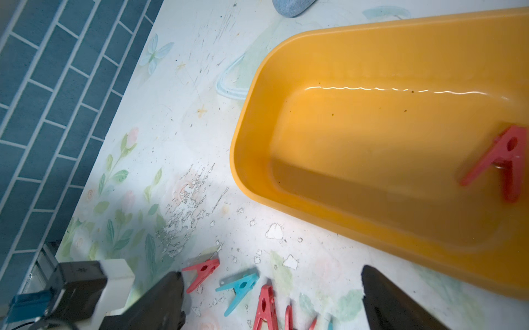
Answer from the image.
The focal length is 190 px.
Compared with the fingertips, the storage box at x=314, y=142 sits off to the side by 2 inches to the right.
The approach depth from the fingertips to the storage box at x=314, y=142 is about 6 inches.
